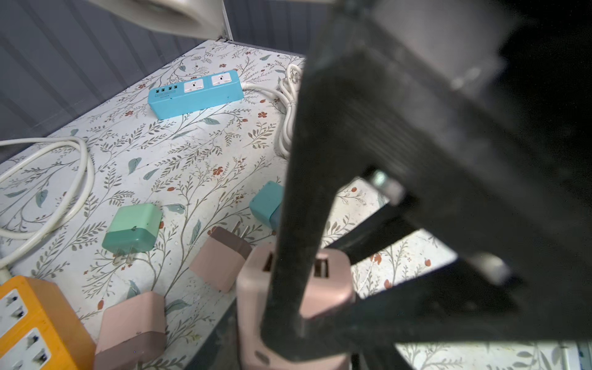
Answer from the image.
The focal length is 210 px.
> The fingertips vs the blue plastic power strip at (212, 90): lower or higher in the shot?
lower
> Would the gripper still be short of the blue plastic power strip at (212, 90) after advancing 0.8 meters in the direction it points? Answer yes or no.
no
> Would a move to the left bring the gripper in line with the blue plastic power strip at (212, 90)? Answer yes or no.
yes
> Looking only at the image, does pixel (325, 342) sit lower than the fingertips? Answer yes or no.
yes
